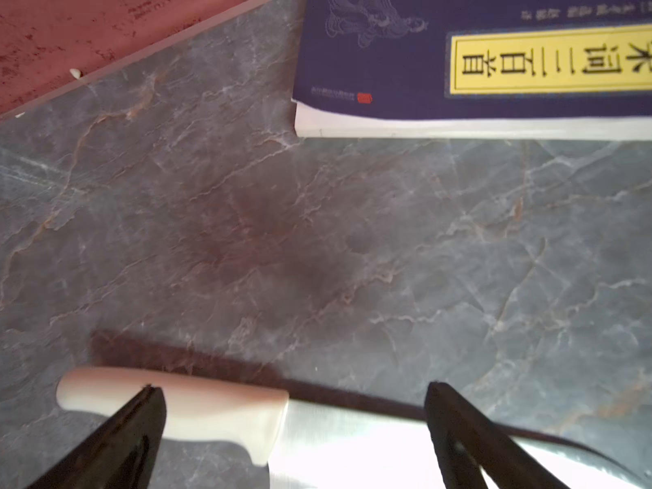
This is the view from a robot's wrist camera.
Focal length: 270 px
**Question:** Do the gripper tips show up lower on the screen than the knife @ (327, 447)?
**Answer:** no

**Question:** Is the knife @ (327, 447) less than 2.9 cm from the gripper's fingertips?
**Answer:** no

